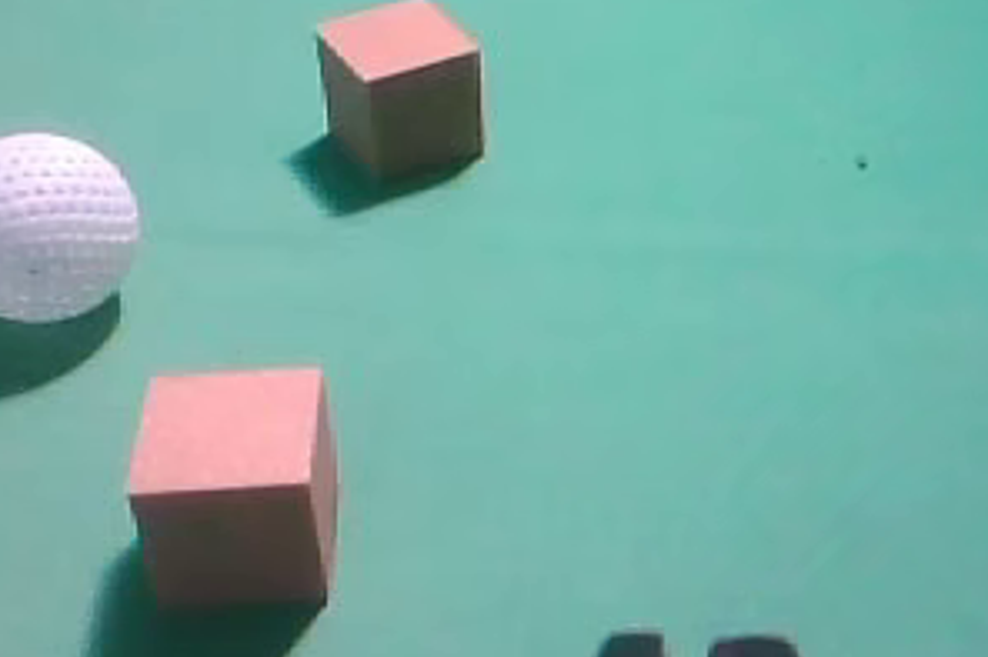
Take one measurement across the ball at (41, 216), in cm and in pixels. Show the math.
Actual span ≈ 3.8 cm
Endpoints: (41, 135), (41, 321)
Span in the image = 321 - 135 = 186 px
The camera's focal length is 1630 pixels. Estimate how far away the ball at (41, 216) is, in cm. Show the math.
Distance from the camera = focal length · actual span / span in the image = 1630 · 3.8 / 186 = 33.3 cm
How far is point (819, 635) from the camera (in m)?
0.286
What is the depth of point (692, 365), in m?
0.342
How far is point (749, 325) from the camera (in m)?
0.353
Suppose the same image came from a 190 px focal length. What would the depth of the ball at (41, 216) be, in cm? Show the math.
Distance from the camera = focal length · actual span / span in the image = 190 · 3.8 / 186 = 3.9 cm
